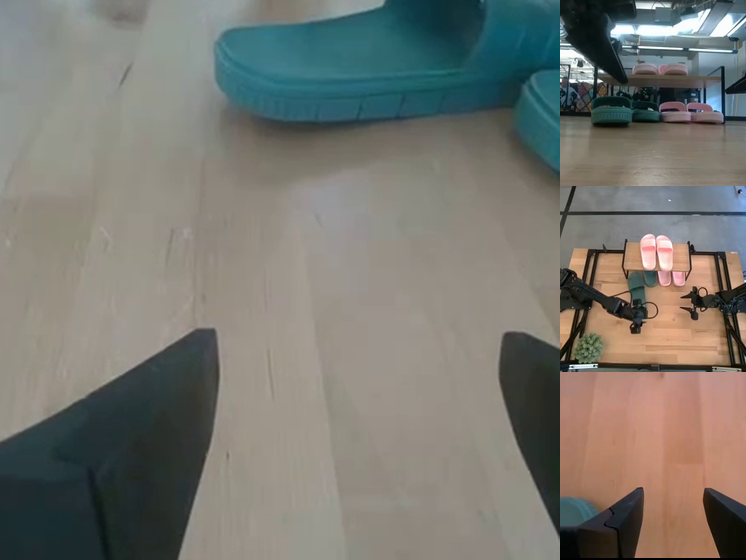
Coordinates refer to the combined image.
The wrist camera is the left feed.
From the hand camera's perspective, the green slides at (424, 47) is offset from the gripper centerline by 6.8 centimetres up.
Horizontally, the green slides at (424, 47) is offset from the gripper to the right.
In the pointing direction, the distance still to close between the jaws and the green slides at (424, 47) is 24.7 centimetres.
